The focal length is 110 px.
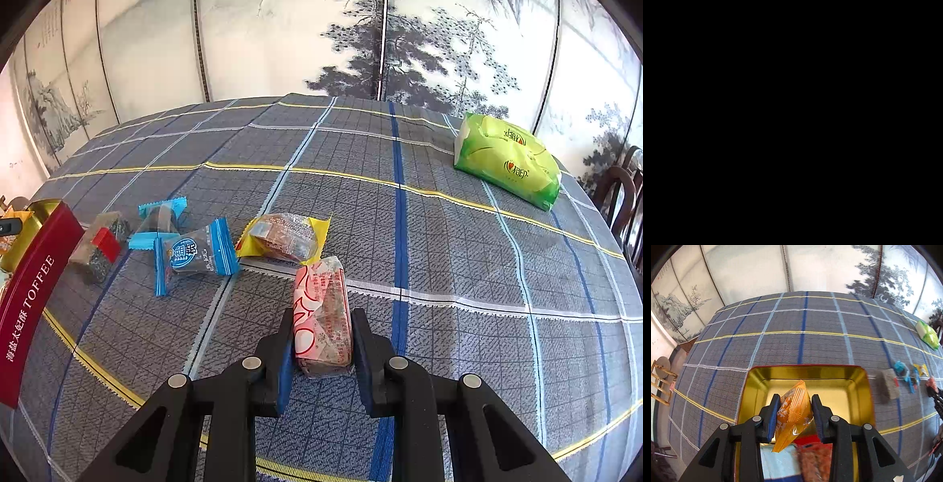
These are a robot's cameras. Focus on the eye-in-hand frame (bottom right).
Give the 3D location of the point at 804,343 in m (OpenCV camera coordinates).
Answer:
(0.018, -0.056, 0.239)

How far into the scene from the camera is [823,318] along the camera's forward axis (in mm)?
282

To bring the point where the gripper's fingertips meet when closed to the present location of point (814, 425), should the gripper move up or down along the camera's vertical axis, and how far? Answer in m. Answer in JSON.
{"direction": "down", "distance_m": 0.053}

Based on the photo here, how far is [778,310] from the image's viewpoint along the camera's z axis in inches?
12.83

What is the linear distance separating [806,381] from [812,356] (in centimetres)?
5.4

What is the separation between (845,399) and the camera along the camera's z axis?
170mm

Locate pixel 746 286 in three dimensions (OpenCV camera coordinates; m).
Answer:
(-0.305, -0.505, 0.495)

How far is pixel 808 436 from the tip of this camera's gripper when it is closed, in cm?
6.5

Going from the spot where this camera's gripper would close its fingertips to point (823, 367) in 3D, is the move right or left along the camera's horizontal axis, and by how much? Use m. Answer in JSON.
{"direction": "right", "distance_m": 0.038}

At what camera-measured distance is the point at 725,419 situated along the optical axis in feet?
0.557

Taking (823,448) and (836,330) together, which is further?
(836,330)

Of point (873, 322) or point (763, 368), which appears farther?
point (873, 322)

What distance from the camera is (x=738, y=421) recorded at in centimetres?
12.2

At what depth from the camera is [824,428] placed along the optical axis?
7.0 cm

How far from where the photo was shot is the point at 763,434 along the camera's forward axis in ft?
0.212

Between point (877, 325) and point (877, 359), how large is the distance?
14.3 cm

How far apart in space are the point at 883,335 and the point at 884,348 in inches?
1.97

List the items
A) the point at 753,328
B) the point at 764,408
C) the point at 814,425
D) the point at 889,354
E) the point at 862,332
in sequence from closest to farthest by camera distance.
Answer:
the point at 764,408 → the point at 814,425 → the point at 889,354 → the point at 862,332 → the point at 753,328

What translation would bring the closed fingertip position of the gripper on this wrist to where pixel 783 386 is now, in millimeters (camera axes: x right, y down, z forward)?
(-23, -4, 63)

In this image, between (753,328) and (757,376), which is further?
(753,328)

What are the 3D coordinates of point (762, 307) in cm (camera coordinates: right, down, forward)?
(-12.2, -22.5, 35.3)

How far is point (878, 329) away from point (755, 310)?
16.33 inches

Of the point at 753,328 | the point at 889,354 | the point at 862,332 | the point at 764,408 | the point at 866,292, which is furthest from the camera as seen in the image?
the point at 866,292

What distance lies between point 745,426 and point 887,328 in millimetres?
408

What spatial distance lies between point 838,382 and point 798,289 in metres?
0.589

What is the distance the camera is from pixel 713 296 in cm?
52.3

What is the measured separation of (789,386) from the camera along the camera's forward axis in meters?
0.192
